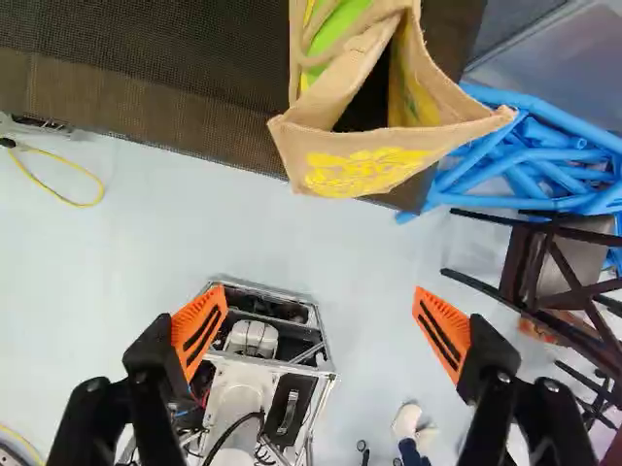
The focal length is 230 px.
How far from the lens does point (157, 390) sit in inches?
3.84

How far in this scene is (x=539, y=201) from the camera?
1.126 meters

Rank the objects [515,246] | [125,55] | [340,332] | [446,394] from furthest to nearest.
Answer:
[446,394]
[340,332]
[515,246]
[125,55]

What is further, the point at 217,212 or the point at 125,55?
the point at 217,212

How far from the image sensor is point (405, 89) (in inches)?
10.94

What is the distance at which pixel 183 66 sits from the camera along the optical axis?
1.417ft

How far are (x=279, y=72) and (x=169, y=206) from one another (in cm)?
91.2

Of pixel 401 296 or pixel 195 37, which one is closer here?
pixel 195 37

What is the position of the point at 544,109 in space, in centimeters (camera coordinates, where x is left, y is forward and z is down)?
(-96.3, 96.5, -56.8)

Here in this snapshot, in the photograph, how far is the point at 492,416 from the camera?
0.287 feet

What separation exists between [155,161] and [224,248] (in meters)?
0.490

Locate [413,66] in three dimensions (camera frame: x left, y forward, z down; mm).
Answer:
(-91, 225, -172)

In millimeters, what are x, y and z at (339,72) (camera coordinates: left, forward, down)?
(-18, 212, -156)

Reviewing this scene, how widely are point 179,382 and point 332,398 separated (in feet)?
5.335

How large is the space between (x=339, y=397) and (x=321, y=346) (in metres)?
0.812

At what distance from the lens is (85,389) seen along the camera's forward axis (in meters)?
0.095

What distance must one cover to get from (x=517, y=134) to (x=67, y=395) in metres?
2.719

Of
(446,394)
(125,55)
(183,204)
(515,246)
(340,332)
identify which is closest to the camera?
(125,55)

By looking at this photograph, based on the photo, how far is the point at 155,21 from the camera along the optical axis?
411 mm

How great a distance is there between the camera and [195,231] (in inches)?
44.58

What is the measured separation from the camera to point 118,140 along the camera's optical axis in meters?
0.995

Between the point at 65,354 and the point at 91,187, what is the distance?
90.5 cm

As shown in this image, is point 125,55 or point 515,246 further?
point 515,246
